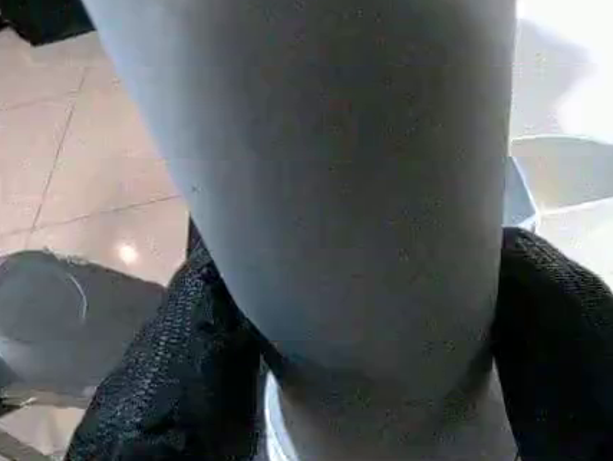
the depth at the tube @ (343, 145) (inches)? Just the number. 2.2
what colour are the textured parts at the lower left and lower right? black
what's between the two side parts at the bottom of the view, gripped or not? a big smooth grey tapered object
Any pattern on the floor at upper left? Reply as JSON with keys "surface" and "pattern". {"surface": "floor", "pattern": "tile grid lines"}
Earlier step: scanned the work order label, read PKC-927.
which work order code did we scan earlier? PKC-927
